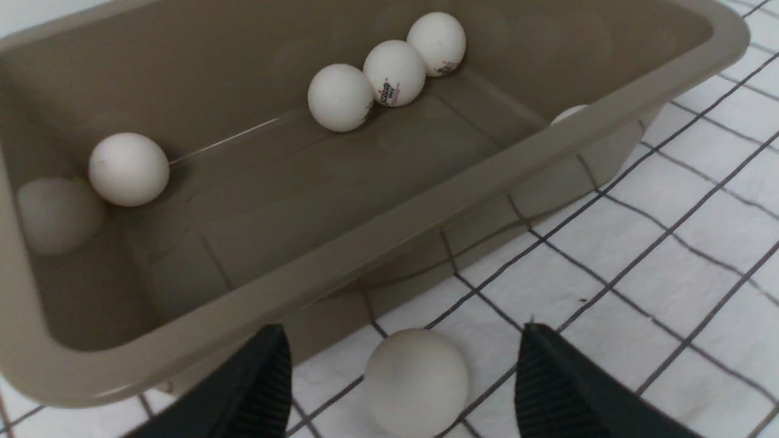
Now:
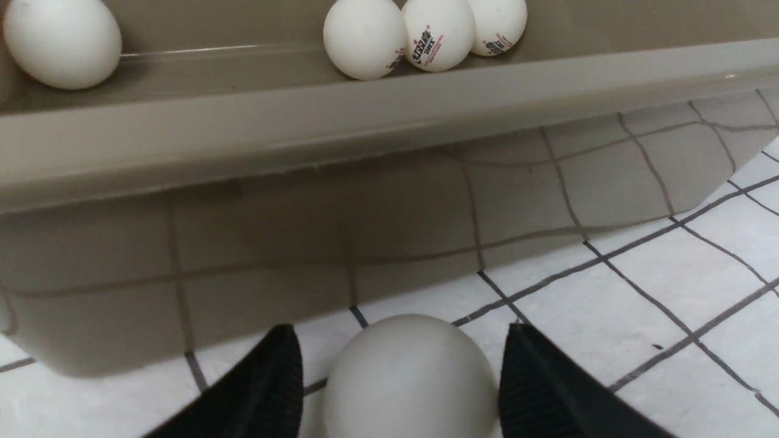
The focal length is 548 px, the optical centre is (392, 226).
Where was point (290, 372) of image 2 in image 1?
on the gripper
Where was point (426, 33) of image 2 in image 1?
[386, 84]
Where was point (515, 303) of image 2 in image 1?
[481, 291]
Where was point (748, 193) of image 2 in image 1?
[659, 150]
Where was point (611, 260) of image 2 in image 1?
[549, 239]
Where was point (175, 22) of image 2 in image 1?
[199, 128]
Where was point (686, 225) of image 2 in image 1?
[608, 193]
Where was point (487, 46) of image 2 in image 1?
[438, 71]
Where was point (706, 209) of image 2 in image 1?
[624, 175]
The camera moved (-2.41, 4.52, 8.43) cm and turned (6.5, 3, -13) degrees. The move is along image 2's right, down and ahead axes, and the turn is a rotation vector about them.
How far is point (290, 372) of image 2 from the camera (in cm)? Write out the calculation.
Same point in image 1: it moves with the camera, so can't triangulate
Depth ≈ 10.5 cm
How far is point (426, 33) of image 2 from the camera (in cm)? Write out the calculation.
Same point in image 1: (386, 84)
Lens distortion: small
Without the rotation = (386, 84) rotated by (-6.5, -3, 13) degrees = (382, 147)
Disparity in y = 147 − 33 = 114 px
Pixels from centre = 147 − 226 = -79 px
Depth = (focal length × move down − pixels from centre × move ahead) ÷ disparity = (548 × 4.52 − (-79) × 8.43) ÷ 114 = (2476.96 − (-665.97)) ÷ 114 = 3142.93 ÷ 114 = 27.6 cm
